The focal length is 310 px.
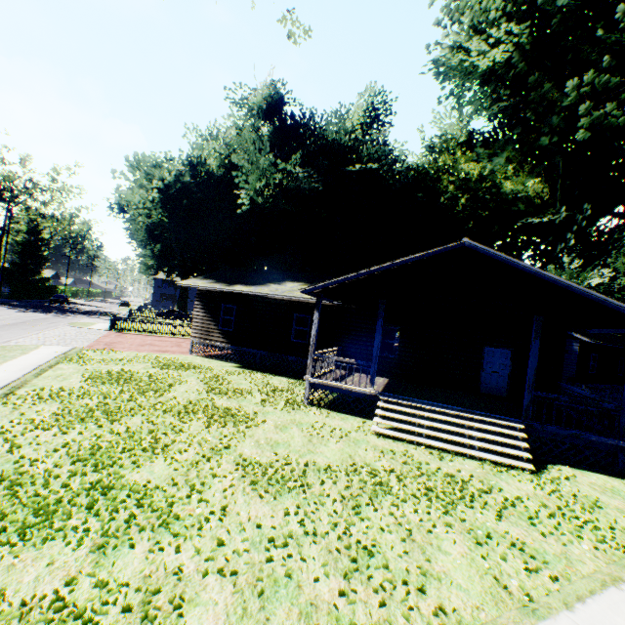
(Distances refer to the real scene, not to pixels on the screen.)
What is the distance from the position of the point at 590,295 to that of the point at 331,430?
28.6ft

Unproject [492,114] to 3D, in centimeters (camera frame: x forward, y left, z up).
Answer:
(2534, -1461, 1604)

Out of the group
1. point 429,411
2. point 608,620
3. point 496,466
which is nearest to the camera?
point 608,620

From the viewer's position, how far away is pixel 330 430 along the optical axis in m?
9.98

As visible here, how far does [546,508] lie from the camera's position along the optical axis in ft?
22.6

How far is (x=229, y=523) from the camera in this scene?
199 inches

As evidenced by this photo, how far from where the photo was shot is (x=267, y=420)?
10109 millimetres

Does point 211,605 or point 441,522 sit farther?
point 441,522

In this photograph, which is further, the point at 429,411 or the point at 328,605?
the point at 429,411

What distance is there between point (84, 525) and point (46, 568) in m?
0.78

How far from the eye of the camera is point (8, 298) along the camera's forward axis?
160 ft

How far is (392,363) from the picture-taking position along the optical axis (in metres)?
16.3

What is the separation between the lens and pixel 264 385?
574 inches

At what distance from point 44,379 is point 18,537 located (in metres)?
8.99

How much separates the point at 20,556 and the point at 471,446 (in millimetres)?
10882

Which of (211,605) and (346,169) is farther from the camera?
(346,169)

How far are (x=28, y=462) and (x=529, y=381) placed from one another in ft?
42.9

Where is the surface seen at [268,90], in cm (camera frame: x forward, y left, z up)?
(2356, 335, 1675)

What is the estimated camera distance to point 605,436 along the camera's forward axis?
9391mm

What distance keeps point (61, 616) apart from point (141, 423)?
5.70 meters

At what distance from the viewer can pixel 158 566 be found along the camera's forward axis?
402 cm

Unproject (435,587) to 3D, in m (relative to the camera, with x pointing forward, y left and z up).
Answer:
(4.34, -1.70, -3.81)

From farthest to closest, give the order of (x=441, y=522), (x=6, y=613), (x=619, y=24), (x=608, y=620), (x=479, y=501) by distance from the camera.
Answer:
(x=619, y=24), (x=479, y=501), (x=441, y=522), (x=608, y=620), (x=6, y=613)
